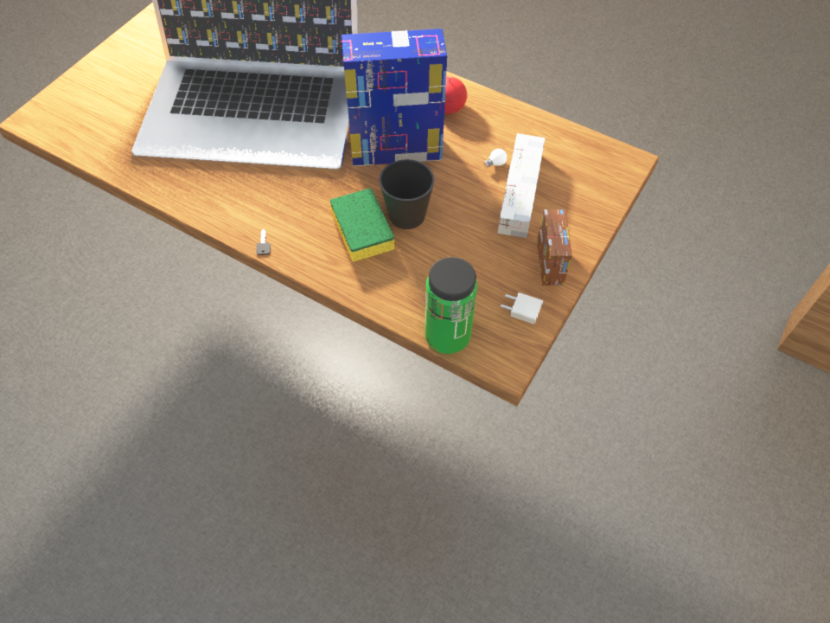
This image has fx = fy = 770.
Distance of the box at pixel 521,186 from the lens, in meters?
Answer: 1.18 m
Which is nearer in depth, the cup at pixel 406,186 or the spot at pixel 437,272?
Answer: the spot at pixel 437,272
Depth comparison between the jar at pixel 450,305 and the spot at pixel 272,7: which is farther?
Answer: the spot at pixel 272,7
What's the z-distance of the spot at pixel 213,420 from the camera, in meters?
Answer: 2.02 m
